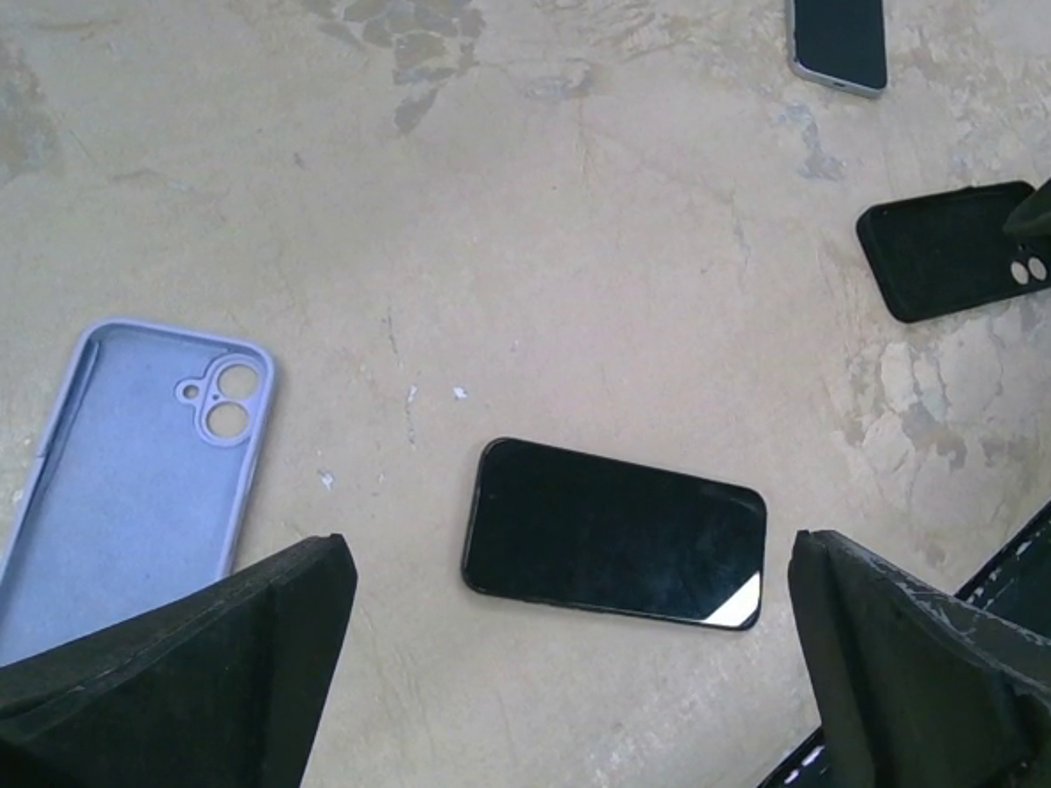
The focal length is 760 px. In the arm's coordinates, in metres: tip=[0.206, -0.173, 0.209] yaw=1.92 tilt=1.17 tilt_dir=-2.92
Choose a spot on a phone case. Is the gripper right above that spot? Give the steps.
Phone case: pixel (142, 474)
Where the gripper would land: (456, 614)
Gap right in the image ≈ -0.129 m
Gap up in the image ≈ 0.050 m
Image right, in the arm's axes = (cos(yaw), sin(yaw)) = (cos(1.92), sin(1.92)) = (-0.342, 0.940)
Image up, in the arm's axes = (-sin(yaw), cos(yaw)) = (-0.940, -0.342)
Move = gap right * image right + gap up * image up = -0.129 * (-0.342, 0.940) + 0.050 * (-0.940, -0.342) = (-0.003, -0.138) m
Target = tip + move = (0.206, -0.173) + (-0.003, -0.138) = (0.203, -0.311) m
Length of the move = sqrt((-0.003)^2 + (-0.138)^2) = 0.138 m
Lined up (within 0.02 m)? 0.138 >= 0.02, so no
